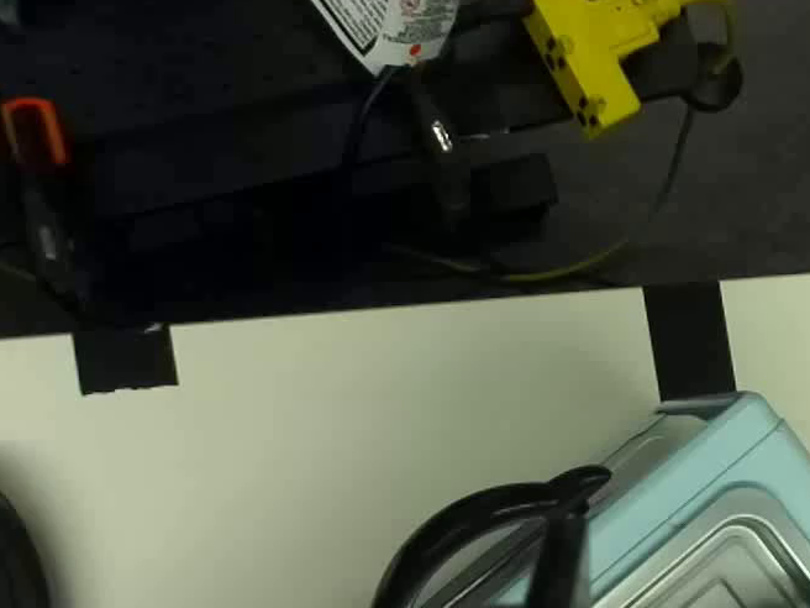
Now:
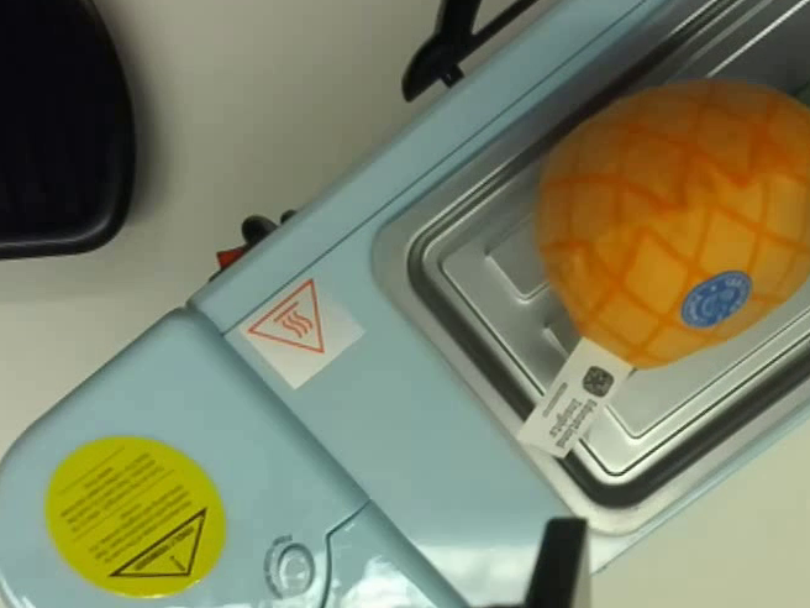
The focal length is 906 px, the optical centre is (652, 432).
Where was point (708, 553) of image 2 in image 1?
out of view
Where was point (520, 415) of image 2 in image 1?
out of view
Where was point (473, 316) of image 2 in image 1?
out of view
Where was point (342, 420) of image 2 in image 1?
out of view
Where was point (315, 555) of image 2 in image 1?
out of view
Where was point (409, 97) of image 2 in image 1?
out of view
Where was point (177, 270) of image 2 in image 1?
out of view
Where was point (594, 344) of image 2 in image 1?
out of view
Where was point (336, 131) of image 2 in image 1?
out of view
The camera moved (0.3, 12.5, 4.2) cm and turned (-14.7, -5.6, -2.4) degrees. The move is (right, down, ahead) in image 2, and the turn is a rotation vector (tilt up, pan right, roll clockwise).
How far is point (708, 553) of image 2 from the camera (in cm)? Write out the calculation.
Same point in image 1: out of view, so can't triangulate
Estimated depth ≈ 58.9 cm
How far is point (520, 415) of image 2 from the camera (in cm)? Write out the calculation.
Same point in image 1: out of view, so can't triangulate
Estimated depth ≈ 34.5 cm
